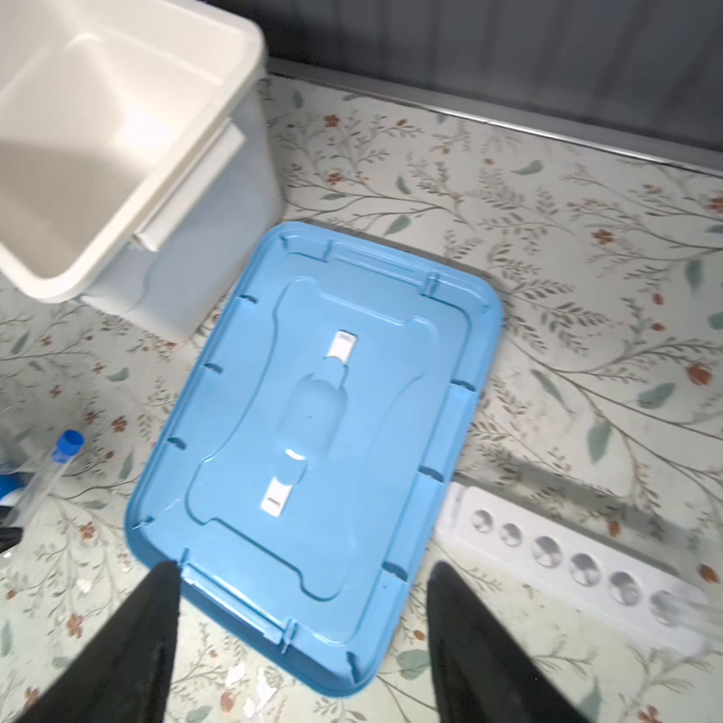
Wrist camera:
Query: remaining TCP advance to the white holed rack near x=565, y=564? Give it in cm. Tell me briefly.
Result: Looks like 10.9 centimetres.
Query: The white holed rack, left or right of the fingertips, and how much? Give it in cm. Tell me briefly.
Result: Something like 16.8 centimetres right.
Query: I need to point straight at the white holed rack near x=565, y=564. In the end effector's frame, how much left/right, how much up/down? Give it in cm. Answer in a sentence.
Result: Go 16.8 centimetres right and 14.0 centimetres down.
